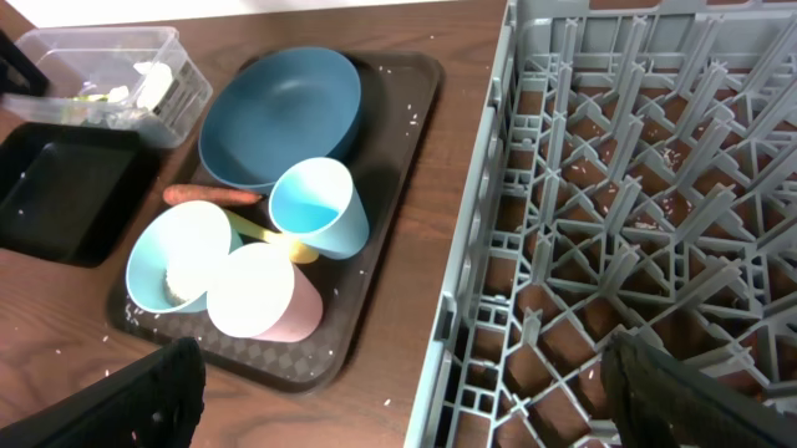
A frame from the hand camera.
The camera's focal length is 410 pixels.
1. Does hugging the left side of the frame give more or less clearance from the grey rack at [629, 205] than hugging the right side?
More
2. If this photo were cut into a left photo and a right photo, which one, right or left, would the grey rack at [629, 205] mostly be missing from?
Left
